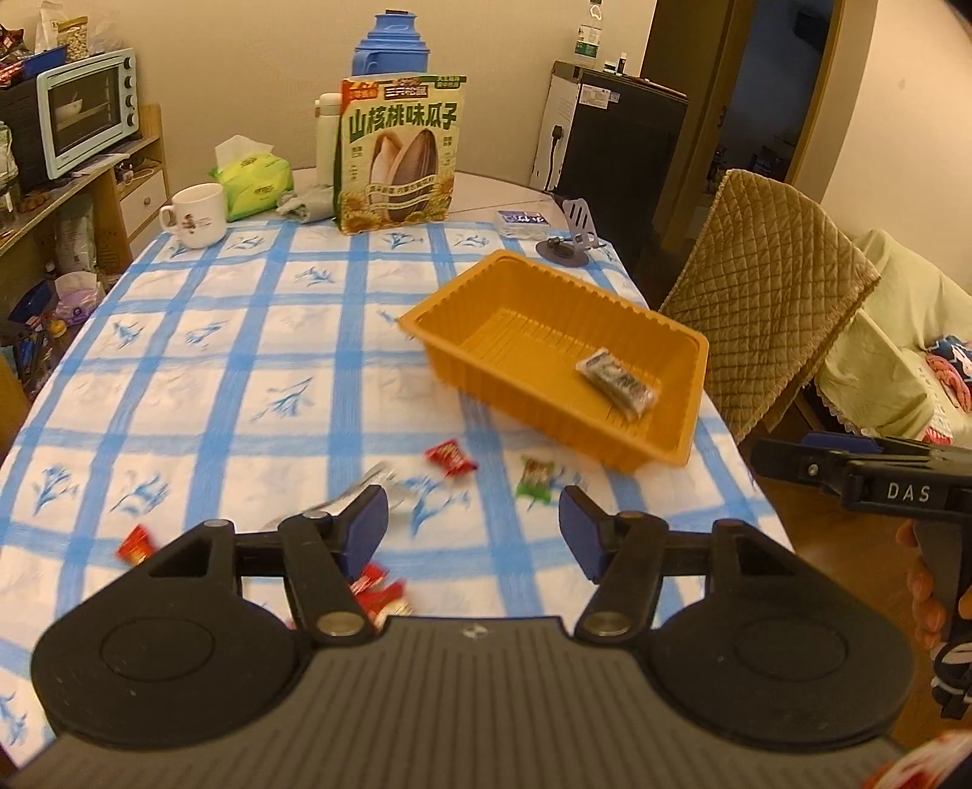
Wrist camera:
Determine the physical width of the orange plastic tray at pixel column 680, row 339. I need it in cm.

27.6 centimetres

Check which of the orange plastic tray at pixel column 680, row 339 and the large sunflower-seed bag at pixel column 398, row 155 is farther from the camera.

the large sunflower-seed bag

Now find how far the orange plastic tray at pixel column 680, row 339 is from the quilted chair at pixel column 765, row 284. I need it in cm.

50.8 centimetres

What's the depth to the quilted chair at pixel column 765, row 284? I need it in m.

0.788 metres

